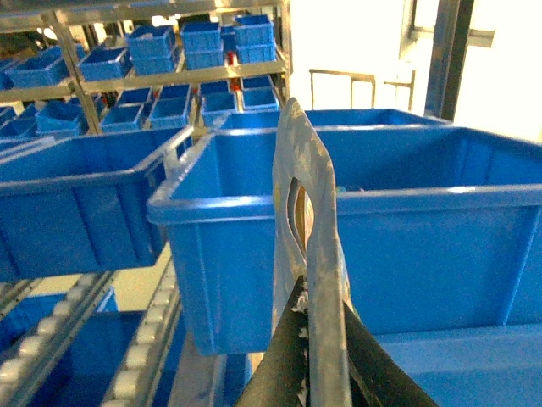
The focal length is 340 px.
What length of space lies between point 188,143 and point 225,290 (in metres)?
0.663

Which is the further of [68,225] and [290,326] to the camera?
[68,225]

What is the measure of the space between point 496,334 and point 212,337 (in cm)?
28.4

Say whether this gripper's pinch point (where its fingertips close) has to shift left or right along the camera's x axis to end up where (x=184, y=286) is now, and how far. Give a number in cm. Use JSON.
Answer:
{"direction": "left", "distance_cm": 9.4}

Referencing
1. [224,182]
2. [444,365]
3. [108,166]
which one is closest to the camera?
[444,365]

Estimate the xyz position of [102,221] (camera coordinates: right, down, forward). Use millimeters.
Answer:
(-279, 19, 532)

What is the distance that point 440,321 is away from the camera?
0.342m

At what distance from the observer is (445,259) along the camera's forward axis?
31.0 cm

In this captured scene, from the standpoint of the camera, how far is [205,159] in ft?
1.620

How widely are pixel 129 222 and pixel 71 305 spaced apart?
0.146m

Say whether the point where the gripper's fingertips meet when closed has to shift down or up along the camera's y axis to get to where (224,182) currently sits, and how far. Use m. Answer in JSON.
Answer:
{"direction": "up", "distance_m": 0.072}

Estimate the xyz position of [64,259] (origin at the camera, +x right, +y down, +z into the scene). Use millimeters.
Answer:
(-349, 81, 547)

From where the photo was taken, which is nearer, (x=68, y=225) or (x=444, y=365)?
(x=444, y=365)

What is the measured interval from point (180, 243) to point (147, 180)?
0.981ft

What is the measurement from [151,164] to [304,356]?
21.46 inches

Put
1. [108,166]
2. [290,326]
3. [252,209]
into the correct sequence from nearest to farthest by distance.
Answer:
1. [290,326]
2. [252,209]
3. [108,166]

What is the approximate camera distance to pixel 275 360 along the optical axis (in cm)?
6.7

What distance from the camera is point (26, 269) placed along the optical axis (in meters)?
0.541

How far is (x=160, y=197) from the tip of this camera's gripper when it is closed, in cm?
22.9

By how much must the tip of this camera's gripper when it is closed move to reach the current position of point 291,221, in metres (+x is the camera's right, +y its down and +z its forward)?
(-0.005, -0.018, 0.020)

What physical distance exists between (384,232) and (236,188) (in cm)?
37.6

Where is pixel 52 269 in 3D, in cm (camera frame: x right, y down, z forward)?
(-37.2, 9.7, 55.0)

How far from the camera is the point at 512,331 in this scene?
342 mm

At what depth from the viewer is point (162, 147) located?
67.1 centimetres

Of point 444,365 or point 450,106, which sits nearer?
point 444,365

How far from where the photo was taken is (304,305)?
0.261 feet

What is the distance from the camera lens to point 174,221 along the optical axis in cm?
26.6
